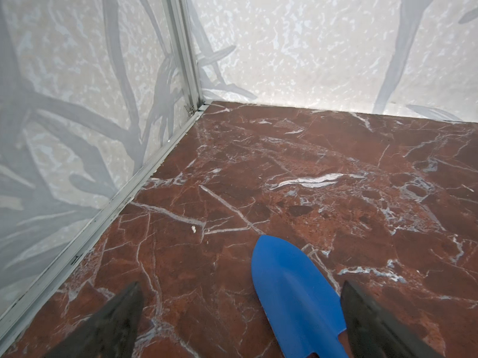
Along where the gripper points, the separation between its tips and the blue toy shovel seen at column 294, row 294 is 4.7 cm.
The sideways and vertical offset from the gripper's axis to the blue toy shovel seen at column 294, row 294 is 4.5 cm right and 6.8 cm down.
